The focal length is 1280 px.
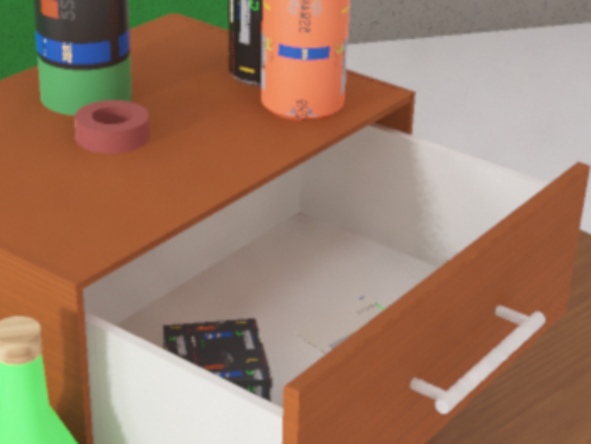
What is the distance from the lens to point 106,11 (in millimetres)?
1033

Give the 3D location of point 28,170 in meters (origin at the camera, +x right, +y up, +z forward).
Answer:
(-0.202, 0.038, 0.982)

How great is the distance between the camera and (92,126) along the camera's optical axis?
1008mm

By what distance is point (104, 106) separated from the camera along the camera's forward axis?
41.00 inches

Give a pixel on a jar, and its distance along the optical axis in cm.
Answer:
[304, 28], 102.8 cm

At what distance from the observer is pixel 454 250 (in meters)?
1.15

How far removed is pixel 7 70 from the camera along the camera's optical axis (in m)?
1.50

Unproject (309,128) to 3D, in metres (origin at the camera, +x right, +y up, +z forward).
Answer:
(0.012, 0.077, 1.063)

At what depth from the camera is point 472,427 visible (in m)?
1.23

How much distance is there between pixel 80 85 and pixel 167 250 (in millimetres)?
155

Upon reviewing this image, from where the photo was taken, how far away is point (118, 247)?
0.89 m

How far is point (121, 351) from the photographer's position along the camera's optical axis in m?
0.86

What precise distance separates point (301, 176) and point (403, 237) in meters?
0.12
